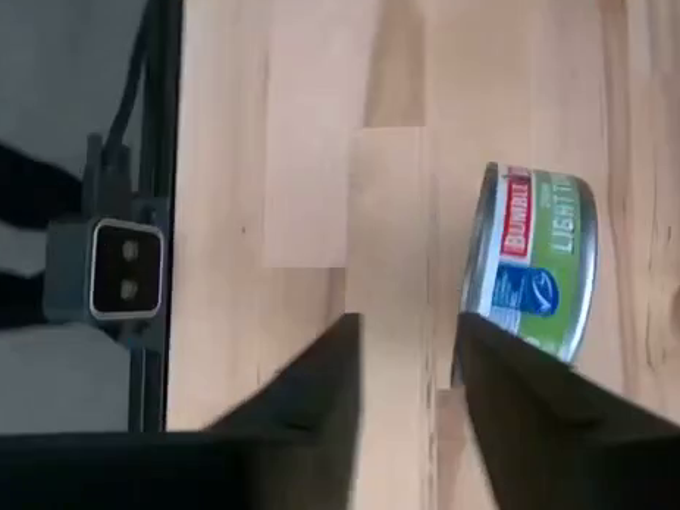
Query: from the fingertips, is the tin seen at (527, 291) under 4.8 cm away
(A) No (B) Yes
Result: B
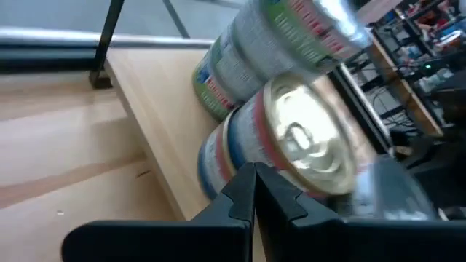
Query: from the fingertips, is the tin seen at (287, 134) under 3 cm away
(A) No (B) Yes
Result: A
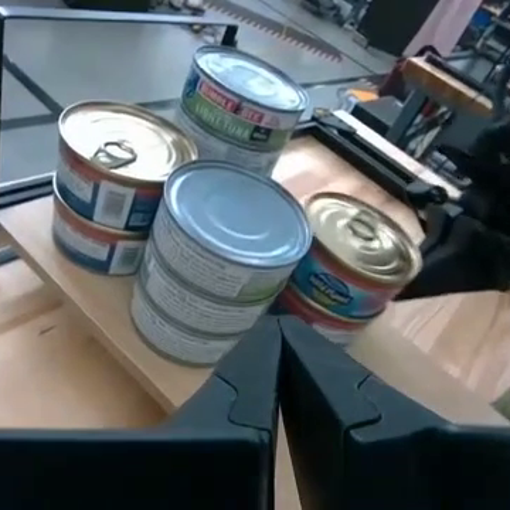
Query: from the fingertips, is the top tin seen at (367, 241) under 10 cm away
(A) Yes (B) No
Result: B
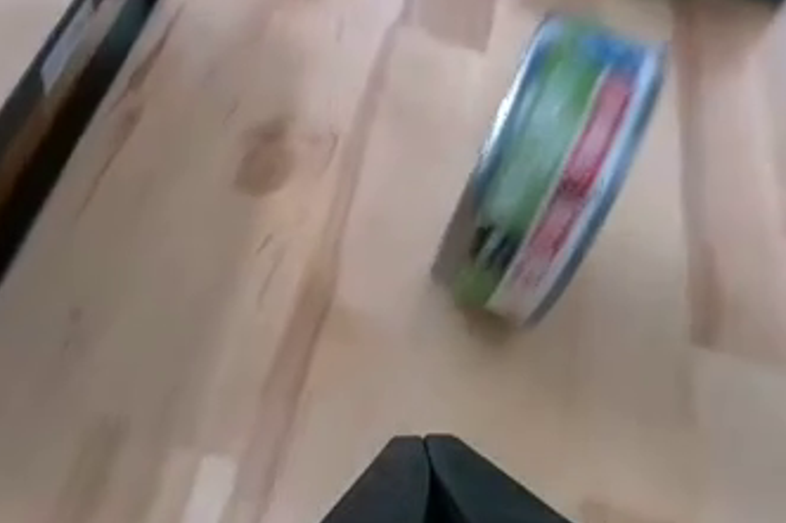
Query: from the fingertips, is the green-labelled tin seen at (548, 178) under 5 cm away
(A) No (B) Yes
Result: A
